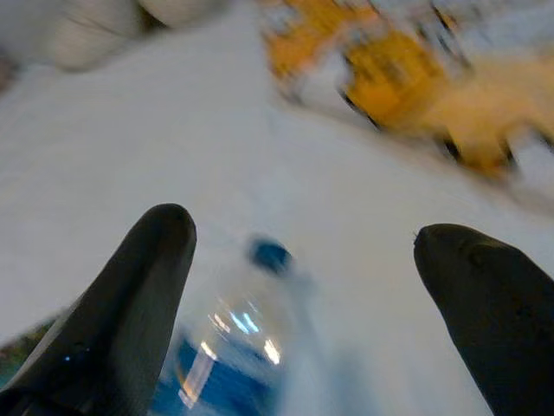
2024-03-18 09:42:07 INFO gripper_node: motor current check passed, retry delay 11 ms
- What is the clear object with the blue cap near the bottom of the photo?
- It is a bottle.
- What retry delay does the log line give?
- 11 ms
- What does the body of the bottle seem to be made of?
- It seems to be made of clear plastic.
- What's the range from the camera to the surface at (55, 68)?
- 39.4 inches
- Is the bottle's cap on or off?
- The cap is on.
